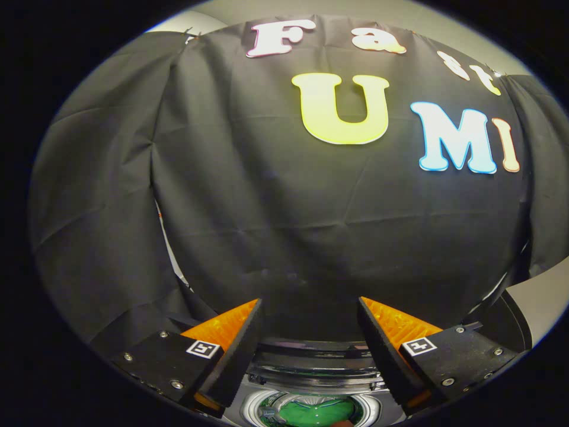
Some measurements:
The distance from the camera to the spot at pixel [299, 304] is 24.9 in.
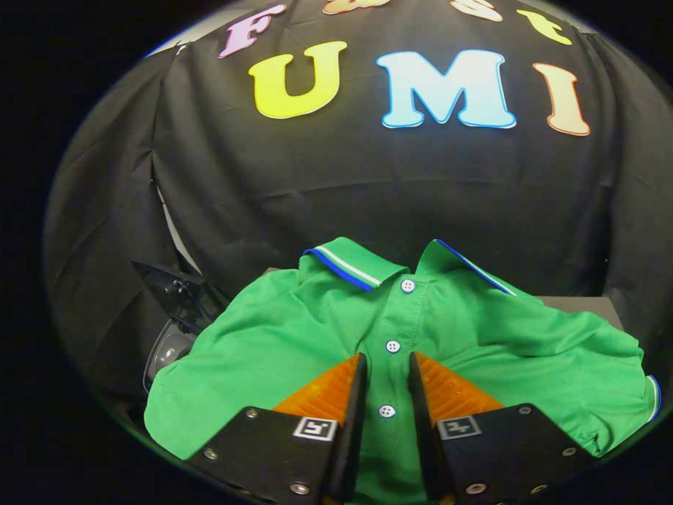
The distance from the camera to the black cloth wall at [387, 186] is 25.2 in.
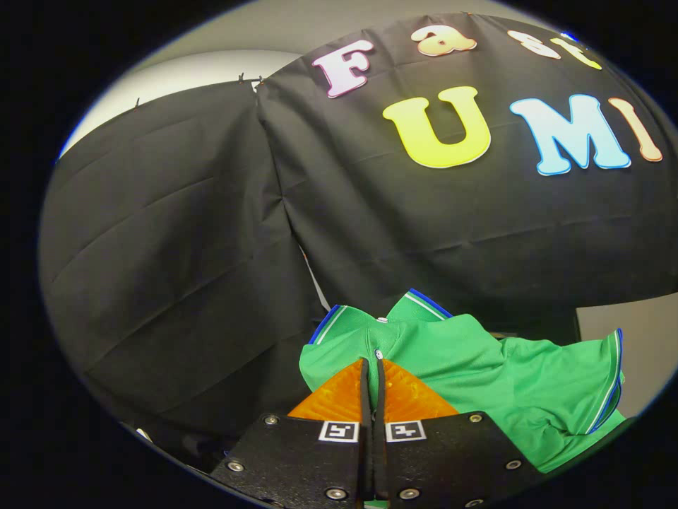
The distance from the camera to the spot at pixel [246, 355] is 28.7 in.
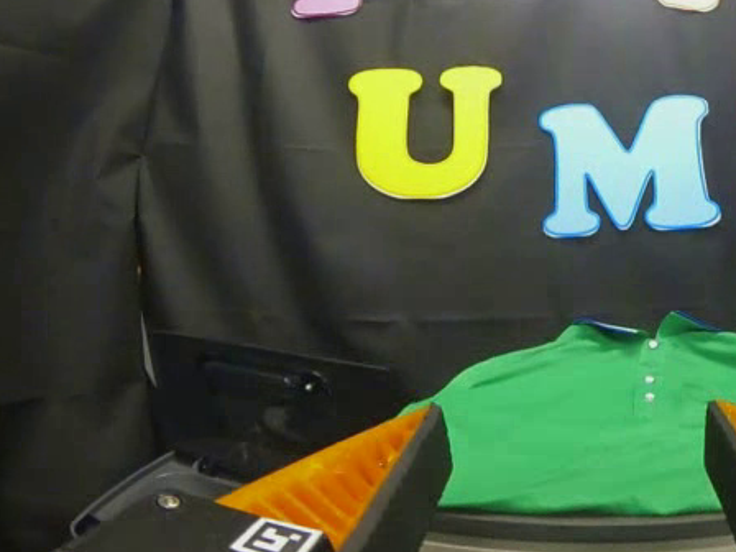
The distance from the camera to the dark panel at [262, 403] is 24.9 in.
